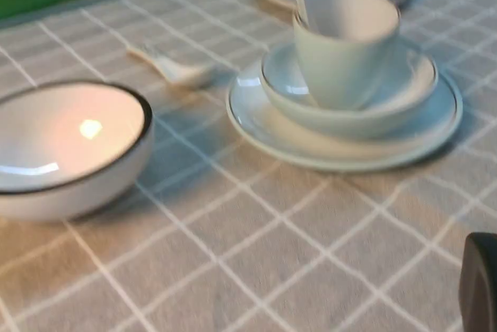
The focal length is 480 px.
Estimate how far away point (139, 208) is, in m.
0.305
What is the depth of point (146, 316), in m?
0.246
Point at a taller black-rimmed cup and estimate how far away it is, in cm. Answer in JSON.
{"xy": [345, 52], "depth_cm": 31.2}
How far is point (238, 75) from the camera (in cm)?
40.2
